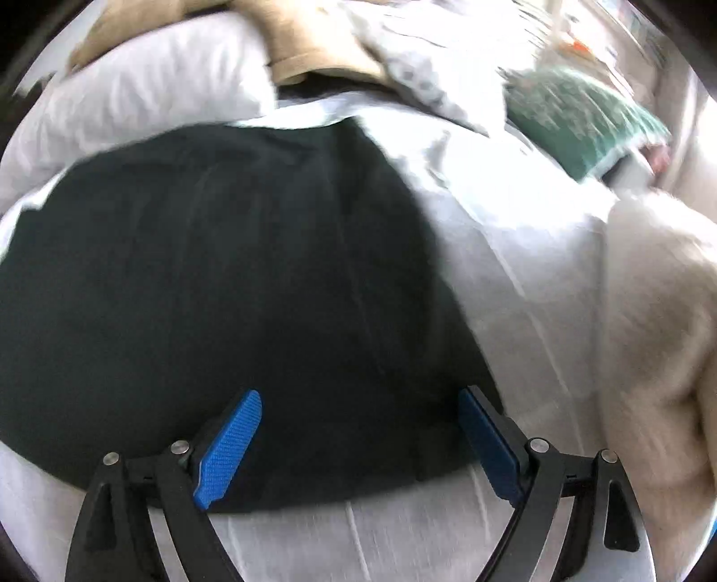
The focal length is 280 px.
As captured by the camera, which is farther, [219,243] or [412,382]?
[219,243]

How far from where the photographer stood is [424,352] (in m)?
0.152

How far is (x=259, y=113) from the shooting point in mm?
293

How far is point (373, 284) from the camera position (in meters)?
0.173

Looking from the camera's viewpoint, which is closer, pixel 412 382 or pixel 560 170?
pixel 412 382

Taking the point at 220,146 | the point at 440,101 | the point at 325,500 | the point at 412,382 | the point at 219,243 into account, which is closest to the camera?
the point at 325,500

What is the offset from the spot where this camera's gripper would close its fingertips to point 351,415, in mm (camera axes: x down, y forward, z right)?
(17, 6, -5)

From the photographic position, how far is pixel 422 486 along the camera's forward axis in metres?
0.122

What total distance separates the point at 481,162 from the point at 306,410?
1.051ft

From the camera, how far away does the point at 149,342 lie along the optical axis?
139 millimetres

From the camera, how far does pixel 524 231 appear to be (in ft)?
0.658

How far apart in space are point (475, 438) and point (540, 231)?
0.199 metres

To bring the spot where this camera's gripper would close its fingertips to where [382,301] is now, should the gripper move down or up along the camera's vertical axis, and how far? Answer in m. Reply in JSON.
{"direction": "up", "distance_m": 0.042}

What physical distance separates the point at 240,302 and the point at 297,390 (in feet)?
0.214

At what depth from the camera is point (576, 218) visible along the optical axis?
0.771 ft

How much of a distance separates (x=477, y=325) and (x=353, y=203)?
13.1 centimetres

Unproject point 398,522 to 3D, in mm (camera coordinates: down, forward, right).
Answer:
(110, 113, 21)

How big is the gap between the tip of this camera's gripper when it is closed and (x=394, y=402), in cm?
2.3

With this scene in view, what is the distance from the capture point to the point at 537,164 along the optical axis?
31.9 centimetres

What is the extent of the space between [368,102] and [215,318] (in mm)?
435

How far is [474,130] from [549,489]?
470mm

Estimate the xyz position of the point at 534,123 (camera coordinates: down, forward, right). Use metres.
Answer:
(-0.381, 0.375, 0.355)

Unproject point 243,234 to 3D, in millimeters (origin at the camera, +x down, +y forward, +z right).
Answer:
(-57, 187, -86)

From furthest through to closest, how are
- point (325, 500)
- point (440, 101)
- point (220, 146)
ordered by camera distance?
point (440, 101) → point (220, 146) → point (325, 500)

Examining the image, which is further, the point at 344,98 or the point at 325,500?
the point at 344,98

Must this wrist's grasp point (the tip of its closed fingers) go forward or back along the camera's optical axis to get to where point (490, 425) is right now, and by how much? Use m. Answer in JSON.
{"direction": "back", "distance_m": 0.040}

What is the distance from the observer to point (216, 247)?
17.9 centimetres
